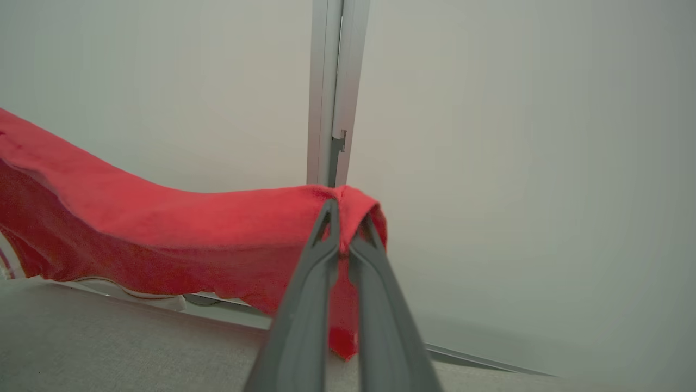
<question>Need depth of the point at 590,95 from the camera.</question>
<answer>31.6 cm</answer>
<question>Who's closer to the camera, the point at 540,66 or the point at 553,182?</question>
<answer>the point at 540,66</answer>
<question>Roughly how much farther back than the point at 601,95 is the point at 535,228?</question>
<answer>9.8 cm</answer>
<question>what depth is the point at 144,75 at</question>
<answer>38.3 cm</answer>
